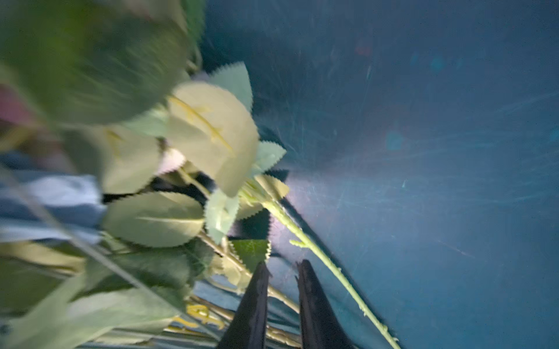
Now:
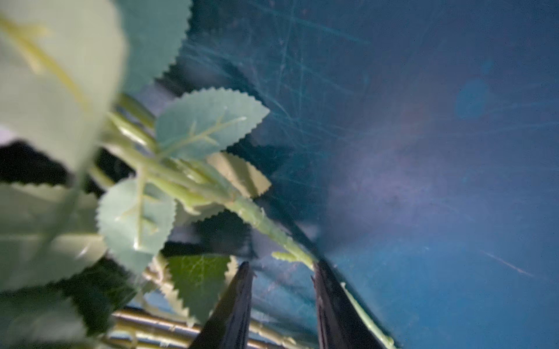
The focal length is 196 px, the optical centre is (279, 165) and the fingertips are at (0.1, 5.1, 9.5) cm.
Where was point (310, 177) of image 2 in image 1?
[310, 187]
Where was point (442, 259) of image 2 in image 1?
[406, 245]
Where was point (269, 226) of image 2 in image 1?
[287, 220]
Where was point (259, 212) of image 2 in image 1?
[281, 209]
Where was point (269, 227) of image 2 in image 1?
[288, 221]
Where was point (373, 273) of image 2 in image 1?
[359, 259]
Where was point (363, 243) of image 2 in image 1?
[349, 235]
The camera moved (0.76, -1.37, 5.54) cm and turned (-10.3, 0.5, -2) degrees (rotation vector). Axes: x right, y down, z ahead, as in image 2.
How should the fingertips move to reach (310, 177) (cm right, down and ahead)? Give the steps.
In image 1: (310, 187)
Lens distortion: small
Without the rotation = (310, 187) rotated by (10.3, -0.5, 2) degrees = (308, 153)
Shift in y = 153 - 177 = -24 px
Pixels from centre = 153 - 165 = -12 px
Depth = (focal length * move down - pixels from centre * move ahead) / shift = (196 * (-1.37) - (-12) * 5.54) / (-24) = (-268.52 - (-66.48)) / (-24) = -202.04 / (-24) = 8.4 cm
Right of the camera = (x - centre x) * depth / focal length = (310 - 279) * 8.4 / 196 = 1.3 cm
Down from the camera = (y - centre y) * depth / focal length = (177 - 165) * 8.4 / 196 = 0.5 cm
Offset = (right, down, depth) - fingertips = (1.3, 0.5, 8.4) - (0.1, 5.1, 9.5) = (1.2, -4.6, -1.1) cm
Between the fingers? no
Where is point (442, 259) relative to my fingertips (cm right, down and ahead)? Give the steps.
In image 1: (406, 245)
Lens distortion: small
Without the rotation = (406, 245) rotated by (10.3, -0.5, 2) degrees = (395, 210)
Shift in y = 210 - 259 = -49 px
Pixels from centre = 210 - 165 = 45 px
Depth = (focal length * move down - pixels from centre * move ahead) / shift = (196 * (-1.37) - 45 * 5.54) / (-49) = (-268.52 - 249.3) / (-49) = -517.82 / (-49) = 10.6 cm
Right of the camera ~ 8.9 cm
Down from the camera ~ 4.8 cm
Offset = (right, down, depth) - fingertips = (8.9, 4.8, 10.6) - (0.1, 5.1, 9.5) = (8.8, -0.3, 1.1) cm
Between the fingers? no
